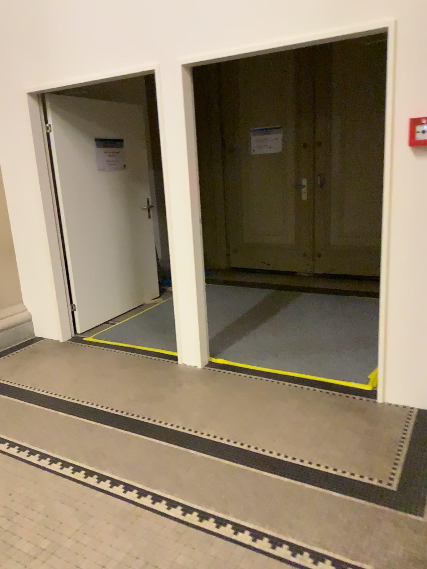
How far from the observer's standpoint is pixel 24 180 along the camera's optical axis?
3828 millimetres

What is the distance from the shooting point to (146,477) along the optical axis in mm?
2188

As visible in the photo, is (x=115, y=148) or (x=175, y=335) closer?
(x=175, y=335)

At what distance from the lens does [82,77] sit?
3.27 metres

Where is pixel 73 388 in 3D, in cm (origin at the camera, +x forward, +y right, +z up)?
(314, -93, -74)

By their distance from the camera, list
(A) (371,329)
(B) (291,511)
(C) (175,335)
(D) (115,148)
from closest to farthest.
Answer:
(B) (291,511), (C) (175,335), (A) (371,329), (D) (115,148)

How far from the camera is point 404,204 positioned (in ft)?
7.91

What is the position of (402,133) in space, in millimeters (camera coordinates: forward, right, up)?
(2346, 946, 722)

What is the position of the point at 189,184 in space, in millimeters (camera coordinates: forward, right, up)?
(3070, -153, 611)

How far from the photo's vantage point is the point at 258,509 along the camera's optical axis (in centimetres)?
194

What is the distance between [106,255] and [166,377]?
65.1 inches

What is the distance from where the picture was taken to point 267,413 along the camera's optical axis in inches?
106

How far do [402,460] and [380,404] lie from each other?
547 mm

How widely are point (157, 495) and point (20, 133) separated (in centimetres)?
297

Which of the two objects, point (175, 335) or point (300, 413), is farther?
point (175, 335)

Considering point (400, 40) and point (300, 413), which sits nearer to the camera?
point (400, 40)

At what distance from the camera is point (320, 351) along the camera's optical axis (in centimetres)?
345

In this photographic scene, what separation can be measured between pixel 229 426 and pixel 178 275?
3.65 feet

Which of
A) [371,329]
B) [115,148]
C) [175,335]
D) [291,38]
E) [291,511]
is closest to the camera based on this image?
[291,511]

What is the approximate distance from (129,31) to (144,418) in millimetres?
2417

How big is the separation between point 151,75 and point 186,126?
52 centimetres

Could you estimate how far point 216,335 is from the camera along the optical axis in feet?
12.8

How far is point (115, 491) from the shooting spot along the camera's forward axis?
6.93 feet
